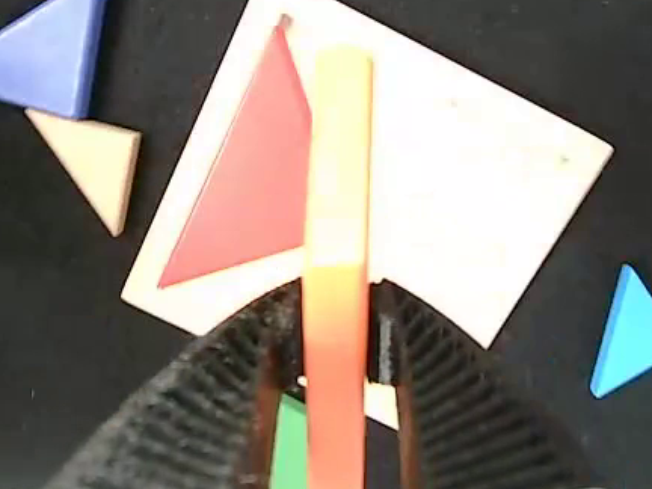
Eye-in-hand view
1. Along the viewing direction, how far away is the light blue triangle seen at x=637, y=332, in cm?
23.1cm
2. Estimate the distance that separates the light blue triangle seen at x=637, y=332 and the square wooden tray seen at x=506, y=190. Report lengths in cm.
6.7cm
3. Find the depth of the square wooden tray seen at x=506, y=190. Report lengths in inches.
8.9in
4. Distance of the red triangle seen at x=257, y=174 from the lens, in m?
0.229m
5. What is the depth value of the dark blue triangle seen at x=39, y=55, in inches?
8.7in
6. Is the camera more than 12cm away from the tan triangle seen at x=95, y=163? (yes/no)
yes
